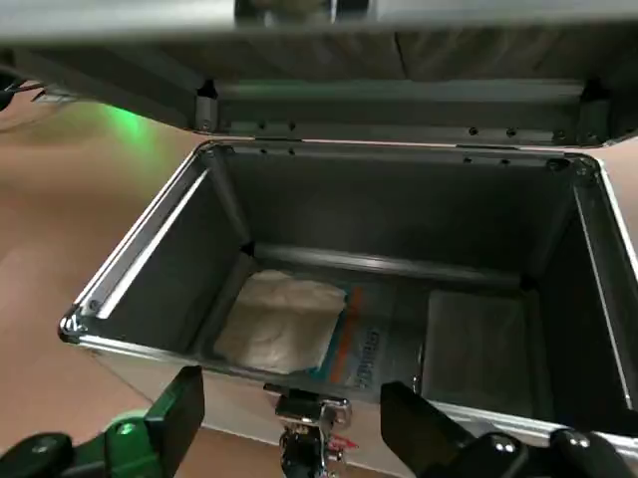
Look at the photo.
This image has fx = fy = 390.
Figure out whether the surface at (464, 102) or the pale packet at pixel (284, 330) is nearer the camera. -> The surface at (464, 102) is closest.
